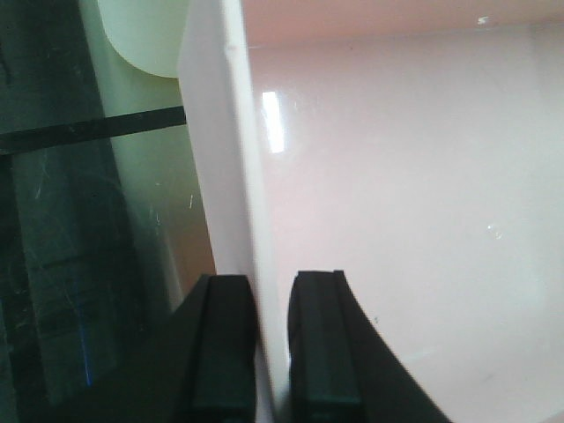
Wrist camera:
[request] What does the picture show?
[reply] A close view of two dark gripper fingers at a pale upright edge, with a smooth pinkish-white surface on one side and a dark glossy area on the other.
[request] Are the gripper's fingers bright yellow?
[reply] No, the gripper's fingers are black.
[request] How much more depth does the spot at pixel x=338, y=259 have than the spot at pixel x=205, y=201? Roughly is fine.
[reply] 0.03 m, approximately.
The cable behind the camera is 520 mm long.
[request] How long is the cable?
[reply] The cable is 520 mm long.
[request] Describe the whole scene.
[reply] Black gripper fingers reach in from the bottom, on either side of a pale edge. To the right is a smooth, shiny pinkish-white surface with a few bright reflections. To the left is a dark, glossy area with a dark bar and a pale greenish shape above.
